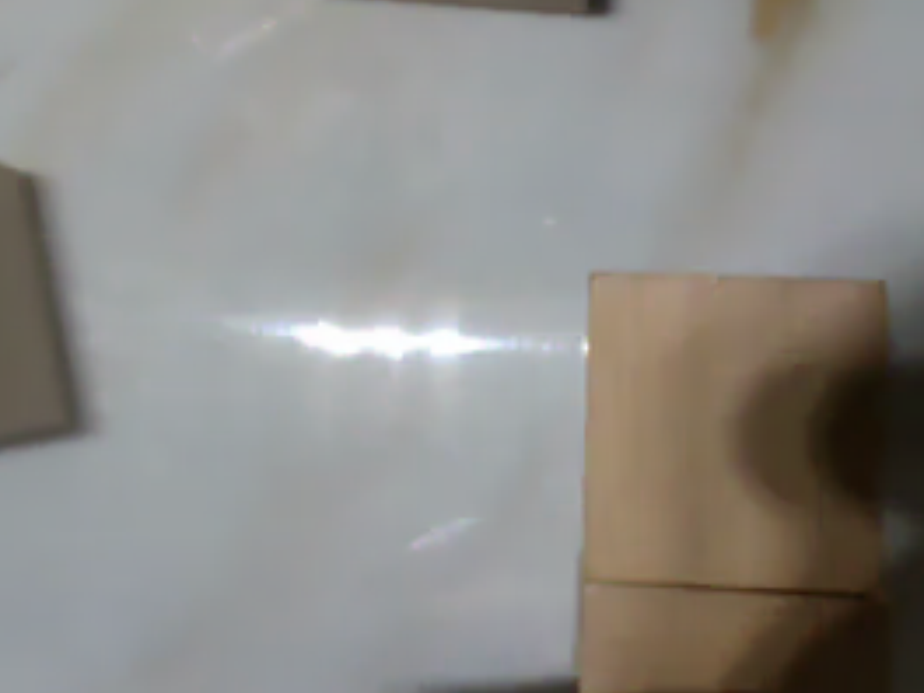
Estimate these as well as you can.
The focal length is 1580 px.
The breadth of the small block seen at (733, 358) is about 4.6 centimeters.
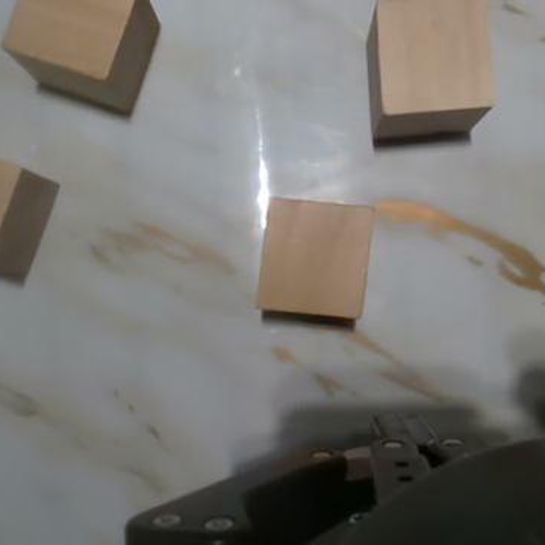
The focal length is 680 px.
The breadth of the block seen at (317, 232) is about 4.6 centimeters.
